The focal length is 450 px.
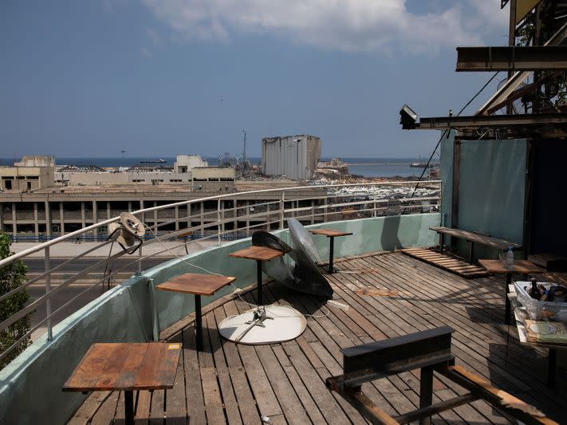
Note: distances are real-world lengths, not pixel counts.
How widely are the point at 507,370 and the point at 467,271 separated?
3.99m

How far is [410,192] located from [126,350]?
944cm

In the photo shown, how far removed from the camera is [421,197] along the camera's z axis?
417 inches

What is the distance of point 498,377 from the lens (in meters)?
4.34

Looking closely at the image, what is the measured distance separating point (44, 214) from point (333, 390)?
82841 millimetres

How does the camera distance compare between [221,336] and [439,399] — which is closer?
[439,399]

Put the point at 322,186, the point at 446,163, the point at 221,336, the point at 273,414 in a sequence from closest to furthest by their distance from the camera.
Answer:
the point at 273,414, the point at 221,336, the point at 322,186, the point at 446,163

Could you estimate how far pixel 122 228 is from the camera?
15.7ft

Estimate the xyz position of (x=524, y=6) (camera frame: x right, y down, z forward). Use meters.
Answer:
(6.27, -5.35, 11.68)

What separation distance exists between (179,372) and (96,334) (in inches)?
34.4

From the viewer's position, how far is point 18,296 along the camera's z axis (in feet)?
72.0

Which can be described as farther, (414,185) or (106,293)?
(414,185)

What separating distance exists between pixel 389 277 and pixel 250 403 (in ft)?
15.3

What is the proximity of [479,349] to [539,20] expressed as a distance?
397 inches

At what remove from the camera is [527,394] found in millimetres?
3996

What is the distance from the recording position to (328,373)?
445 cm

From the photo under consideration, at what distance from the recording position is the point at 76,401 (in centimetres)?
372

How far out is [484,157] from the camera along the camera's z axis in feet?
30.0

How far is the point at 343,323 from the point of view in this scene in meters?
5.81

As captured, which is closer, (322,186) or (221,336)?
(221,336)

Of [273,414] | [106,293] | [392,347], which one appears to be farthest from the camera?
[106,293]

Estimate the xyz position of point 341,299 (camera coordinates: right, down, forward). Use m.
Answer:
(0.87, 1.30, 6.78)

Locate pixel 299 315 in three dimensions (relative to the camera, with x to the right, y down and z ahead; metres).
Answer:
(0.21, 1.36, 5.99)
